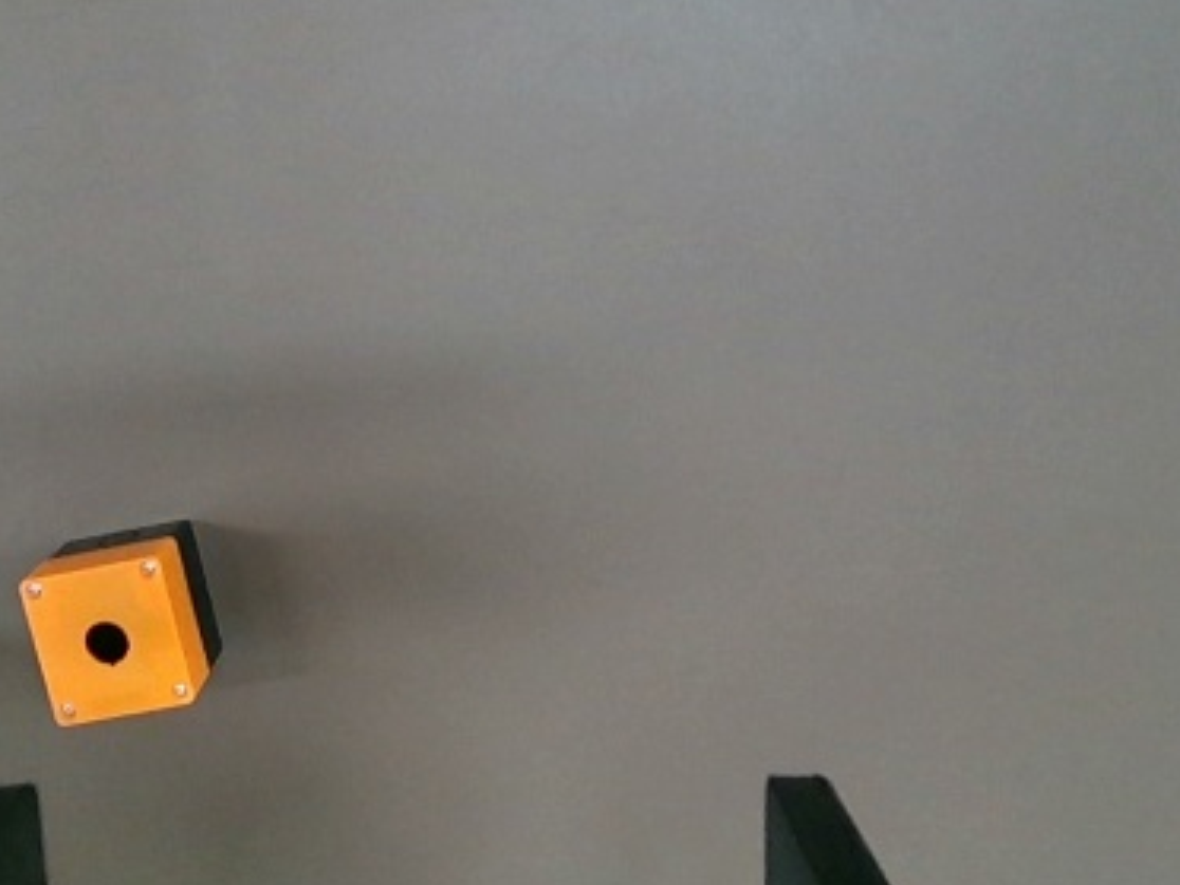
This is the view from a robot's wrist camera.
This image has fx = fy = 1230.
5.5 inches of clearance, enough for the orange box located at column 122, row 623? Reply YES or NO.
YES

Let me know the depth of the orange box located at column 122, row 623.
around 60.0 centimeters

